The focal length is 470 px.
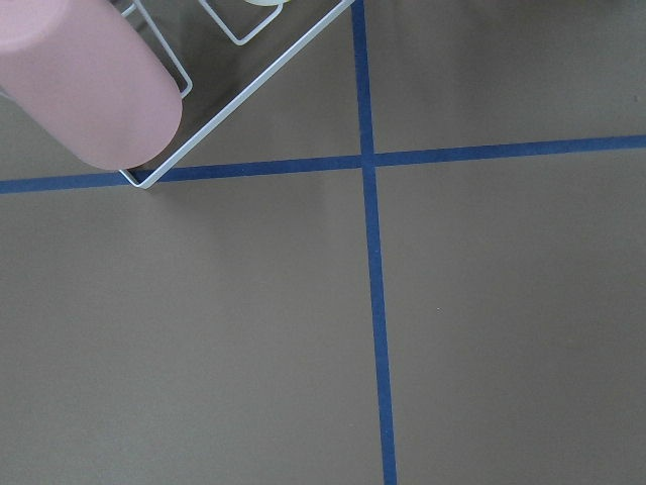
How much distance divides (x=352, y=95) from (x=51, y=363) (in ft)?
1.00

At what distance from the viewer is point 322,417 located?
13.99 inches

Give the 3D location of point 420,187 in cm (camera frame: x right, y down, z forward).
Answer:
(7.3, -4.3, 35.3)

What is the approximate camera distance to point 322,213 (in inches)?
13.91

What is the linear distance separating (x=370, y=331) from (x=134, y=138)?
0.688ft

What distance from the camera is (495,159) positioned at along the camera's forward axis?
35.2 centimetres

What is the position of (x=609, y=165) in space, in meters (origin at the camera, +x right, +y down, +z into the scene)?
(0.215, -0.060, 0.352)

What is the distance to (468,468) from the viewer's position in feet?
1.17

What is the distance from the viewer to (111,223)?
35.4 centimetres

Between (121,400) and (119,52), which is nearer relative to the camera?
(119,52)

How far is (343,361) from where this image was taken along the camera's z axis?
13.96 inches

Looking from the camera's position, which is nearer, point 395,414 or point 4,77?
point 4,77

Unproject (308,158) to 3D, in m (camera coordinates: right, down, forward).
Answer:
(-0.011, -0.065, 0.353)

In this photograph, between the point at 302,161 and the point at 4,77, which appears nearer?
the point at 4,77

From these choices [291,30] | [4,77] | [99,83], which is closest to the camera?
[4,77]

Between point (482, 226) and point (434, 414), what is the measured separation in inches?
5.76

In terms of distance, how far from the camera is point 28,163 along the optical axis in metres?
0.35

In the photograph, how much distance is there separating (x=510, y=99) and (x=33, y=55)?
1.003ft

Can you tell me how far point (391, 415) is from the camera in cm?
35.5

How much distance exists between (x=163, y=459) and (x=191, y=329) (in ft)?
0.33

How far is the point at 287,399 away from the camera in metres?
0.35

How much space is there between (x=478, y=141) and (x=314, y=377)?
21.6 centimetres

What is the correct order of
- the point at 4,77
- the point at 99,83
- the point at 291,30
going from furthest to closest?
the point at 291,30
the point at 99,83
the point at 4,77
